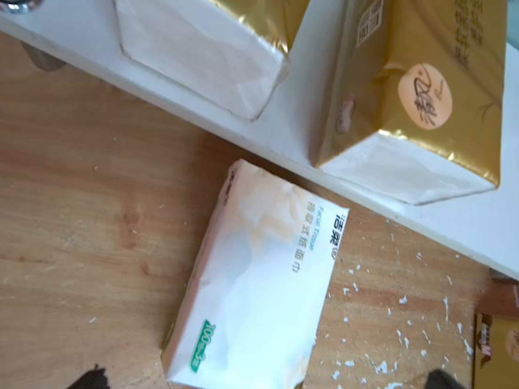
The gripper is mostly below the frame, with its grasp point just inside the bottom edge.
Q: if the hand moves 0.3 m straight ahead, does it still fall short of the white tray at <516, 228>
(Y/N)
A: N.
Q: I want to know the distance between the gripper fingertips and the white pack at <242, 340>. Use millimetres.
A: 101 mm.
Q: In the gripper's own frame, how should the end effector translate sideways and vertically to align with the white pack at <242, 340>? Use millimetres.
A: Left 11 mm, down 68 mm.
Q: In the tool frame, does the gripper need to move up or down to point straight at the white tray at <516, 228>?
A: Down.
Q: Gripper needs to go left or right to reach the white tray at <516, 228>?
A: Right.
